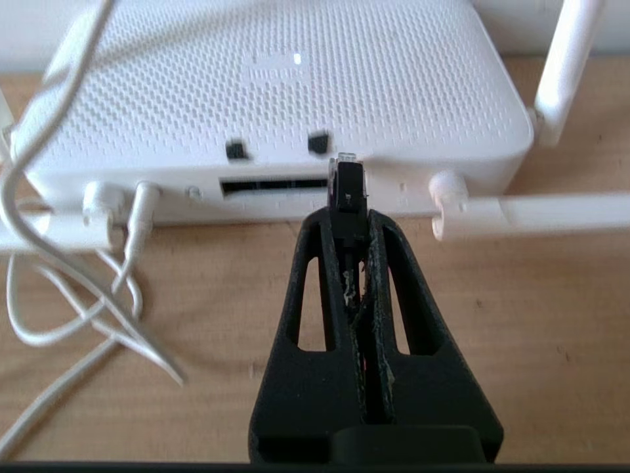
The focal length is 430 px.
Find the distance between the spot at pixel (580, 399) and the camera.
approx. 0.136 m
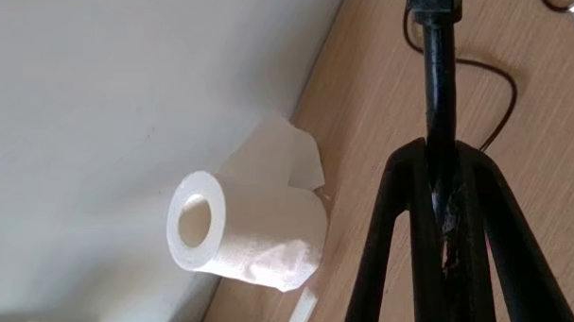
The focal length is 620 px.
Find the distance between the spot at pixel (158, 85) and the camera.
approx. 0.491 m
